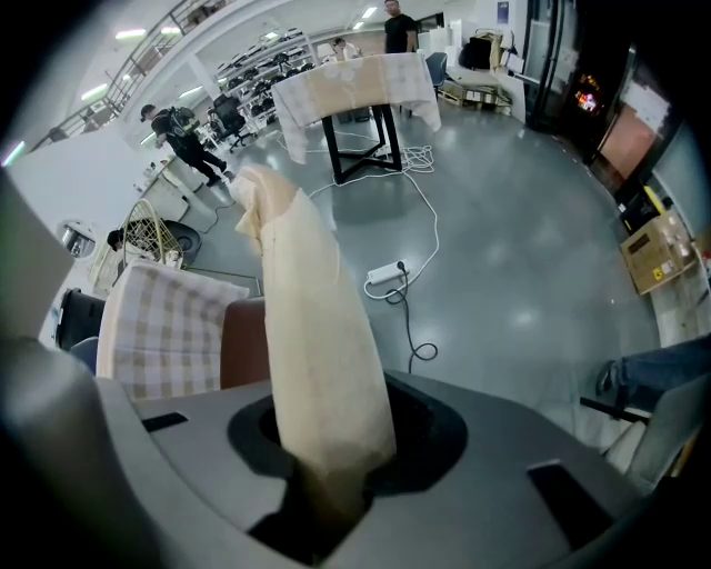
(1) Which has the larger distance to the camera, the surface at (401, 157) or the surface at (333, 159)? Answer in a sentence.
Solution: Depth comparison of the surface at (401, 157) and the surface at (333, 159): the farther is the surface at (401, 157).
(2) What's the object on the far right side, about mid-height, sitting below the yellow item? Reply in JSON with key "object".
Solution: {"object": "cardboard box"}
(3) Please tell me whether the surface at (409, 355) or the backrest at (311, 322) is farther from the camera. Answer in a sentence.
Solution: Between the surface at (409, 355) and the backrest at (311, 322), the more distant from the lens is the surface at (409, 355).
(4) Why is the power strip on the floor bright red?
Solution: It isn't red, the power strip on the floor is white.
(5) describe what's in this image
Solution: A fisheye view from a gripper shows a pale fabric-like piece sticking up in front of the camera, with a cloth-covered table, cables on a grey floor and several people in a large indoor workspace.
